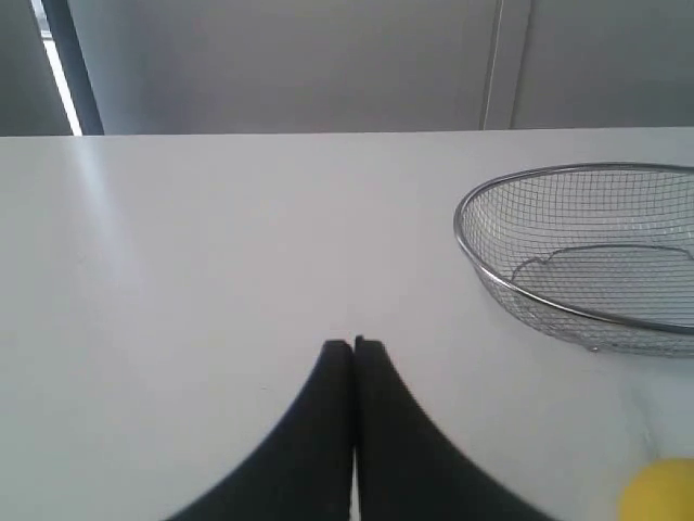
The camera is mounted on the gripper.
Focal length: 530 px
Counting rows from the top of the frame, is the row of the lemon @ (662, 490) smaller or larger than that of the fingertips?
Larger.
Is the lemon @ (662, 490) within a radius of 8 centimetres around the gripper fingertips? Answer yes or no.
No.
